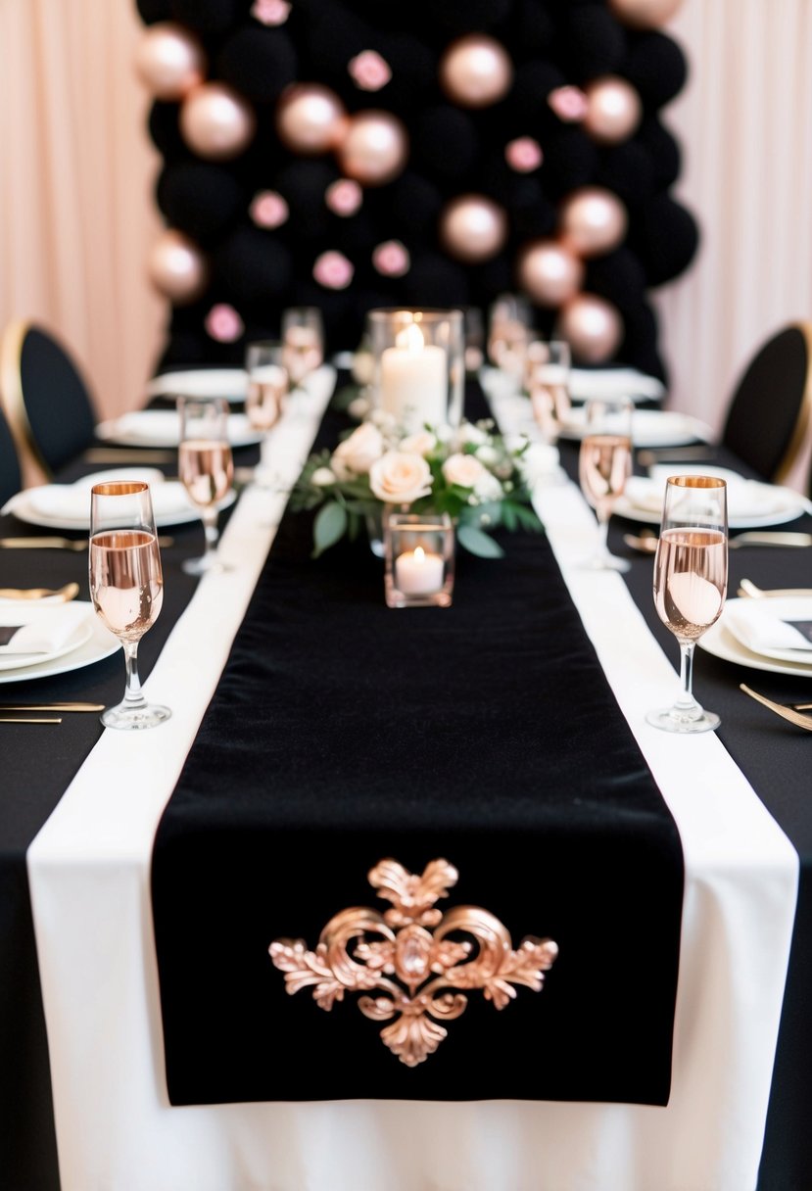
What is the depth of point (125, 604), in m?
1.102
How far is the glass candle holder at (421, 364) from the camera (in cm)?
187.9
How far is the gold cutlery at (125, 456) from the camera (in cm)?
236.5
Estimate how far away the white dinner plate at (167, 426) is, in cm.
247.9
